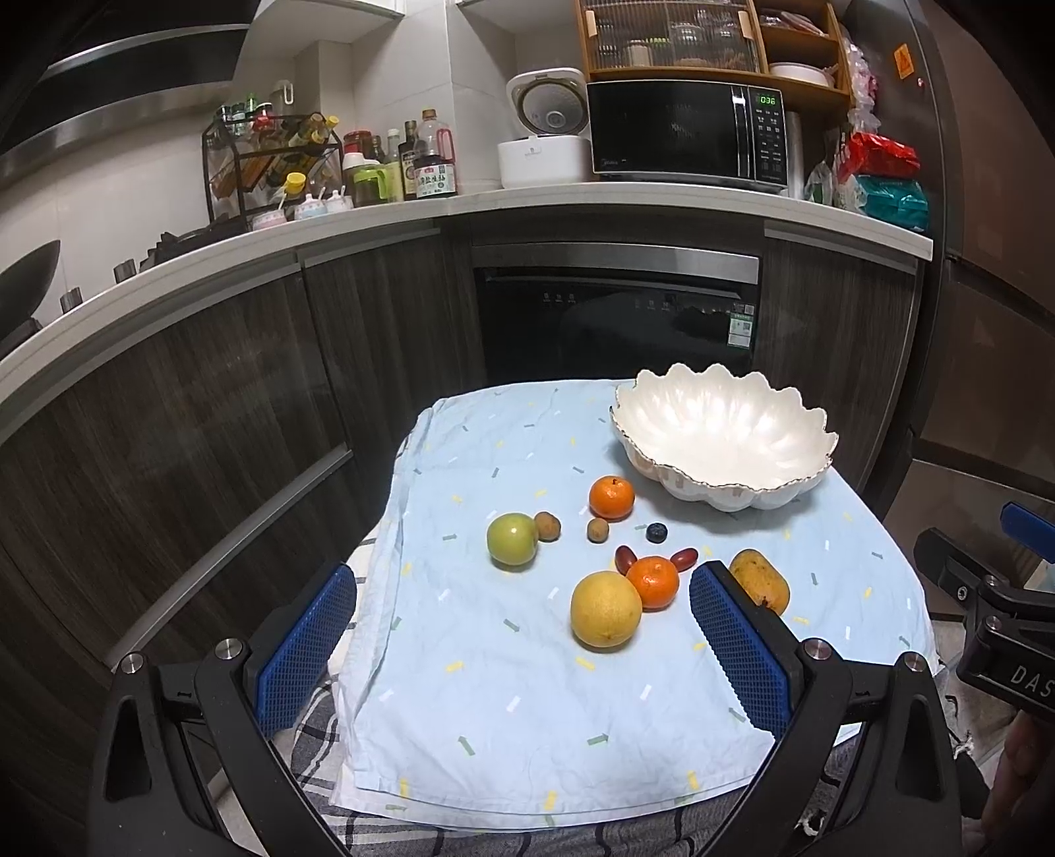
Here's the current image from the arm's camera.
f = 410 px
Operator: Taking the camera as the origin, where is the green apple? Express it as x, y, z in m along x right, y down, z forward.
Robot: (-0.010, 0.074, 0.344)
